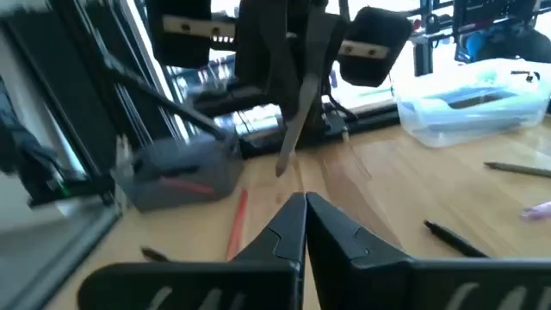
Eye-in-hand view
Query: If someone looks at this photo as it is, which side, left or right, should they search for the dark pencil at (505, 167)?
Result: right
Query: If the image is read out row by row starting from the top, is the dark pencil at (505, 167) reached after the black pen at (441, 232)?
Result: no
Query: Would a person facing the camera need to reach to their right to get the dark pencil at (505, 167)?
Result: no
